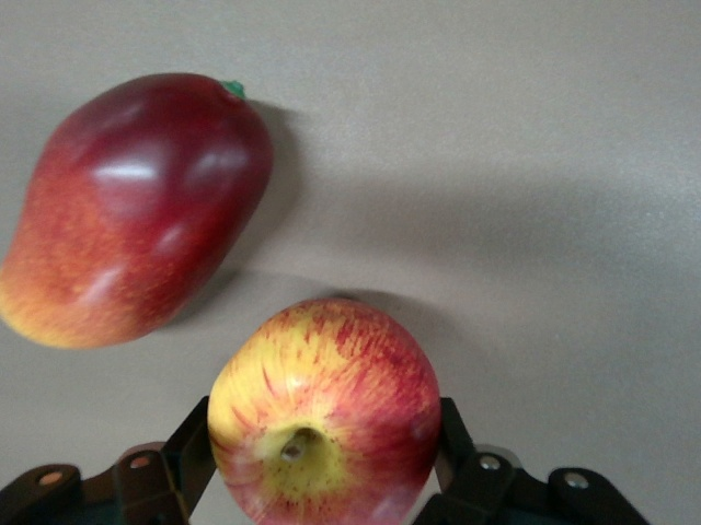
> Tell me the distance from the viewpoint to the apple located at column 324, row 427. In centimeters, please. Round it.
Around 11 cm
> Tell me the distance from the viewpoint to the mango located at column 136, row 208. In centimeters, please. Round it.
Around 12 cm
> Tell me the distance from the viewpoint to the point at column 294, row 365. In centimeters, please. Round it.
Around 11 cm
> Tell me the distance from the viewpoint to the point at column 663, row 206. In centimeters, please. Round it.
Around 16 cm
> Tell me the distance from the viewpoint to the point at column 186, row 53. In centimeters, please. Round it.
Around 17 cm
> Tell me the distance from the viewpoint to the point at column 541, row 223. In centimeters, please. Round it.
Around 17 cm
